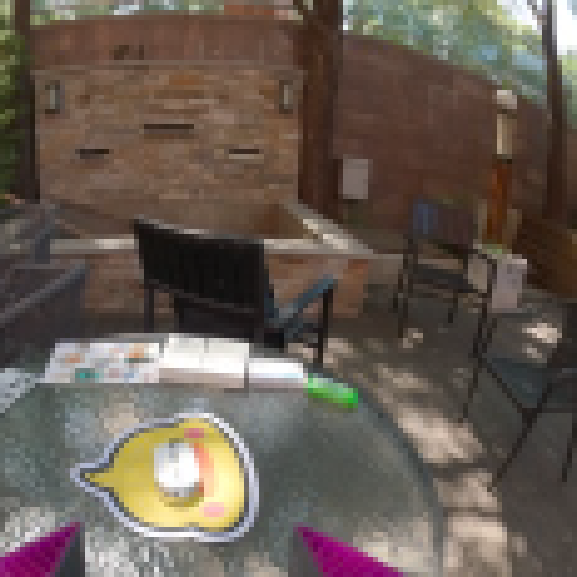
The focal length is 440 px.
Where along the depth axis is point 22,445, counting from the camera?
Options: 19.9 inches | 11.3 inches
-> 19.9 inches
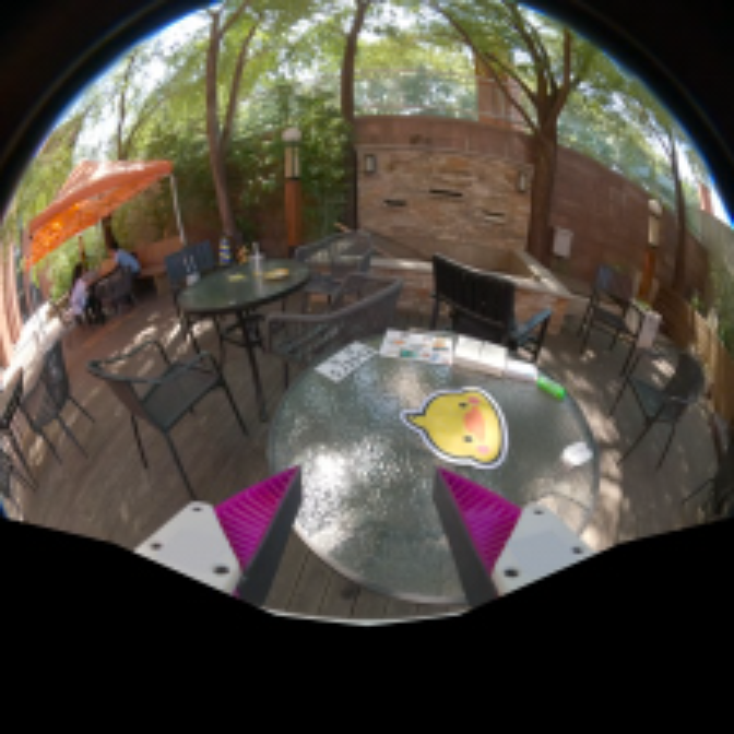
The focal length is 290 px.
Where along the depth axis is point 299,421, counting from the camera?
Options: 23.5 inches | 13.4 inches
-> 23.5 inches
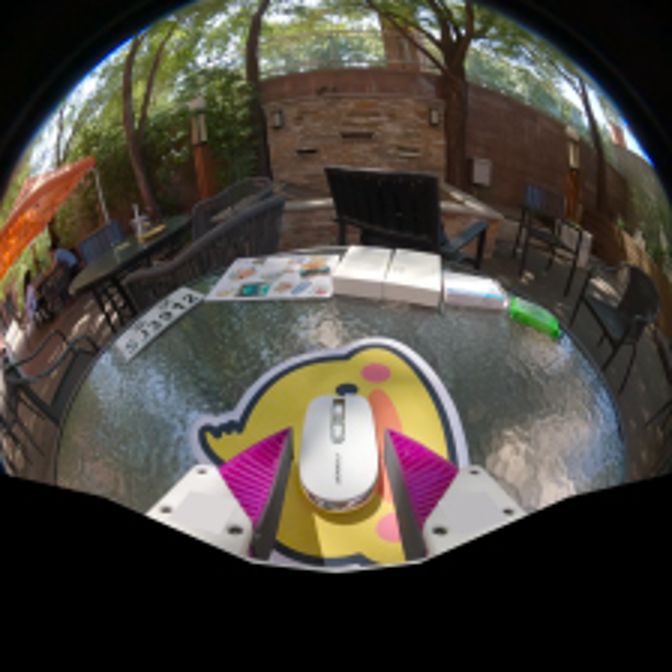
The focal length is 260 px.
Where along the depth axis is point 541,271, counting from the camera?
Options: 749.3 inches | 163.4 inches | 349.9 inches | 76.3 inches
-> 76.3 inches
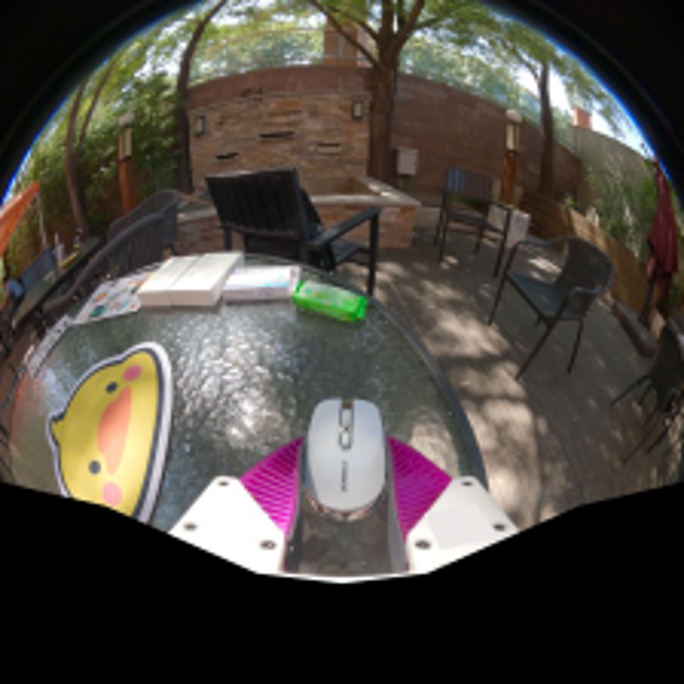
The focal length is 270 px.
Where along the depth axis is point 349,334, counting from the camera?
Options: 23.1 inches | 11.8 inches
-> 11.8 inches
